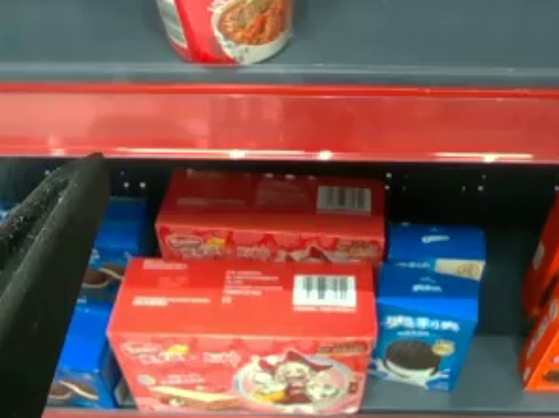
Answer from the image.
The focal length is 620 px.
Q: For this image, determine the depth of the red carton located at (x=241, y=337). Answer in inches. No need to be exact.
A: 20
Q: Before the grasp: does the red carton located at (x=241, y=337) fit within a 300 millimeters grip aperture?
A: Yep.
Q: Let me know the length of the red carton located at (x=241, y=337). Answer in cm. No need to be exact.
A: 22
